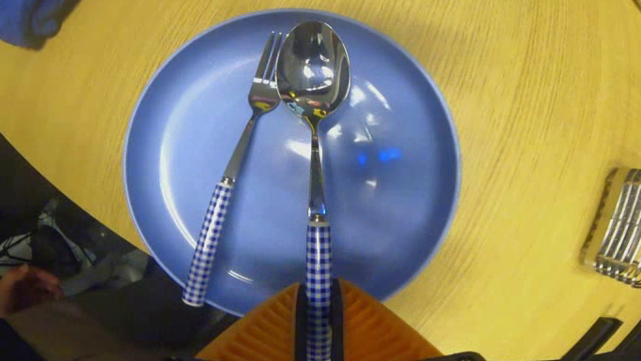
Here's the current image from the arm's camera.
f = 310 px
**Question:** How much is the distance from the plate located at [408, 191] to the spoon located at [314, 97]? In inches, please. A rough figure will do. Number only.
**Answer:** 3

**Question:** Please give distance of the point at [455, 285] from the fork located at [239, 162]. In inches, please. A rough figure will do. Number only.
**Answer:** 7

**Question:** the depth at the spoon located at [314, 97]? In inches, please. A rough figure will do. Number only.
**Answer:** 7

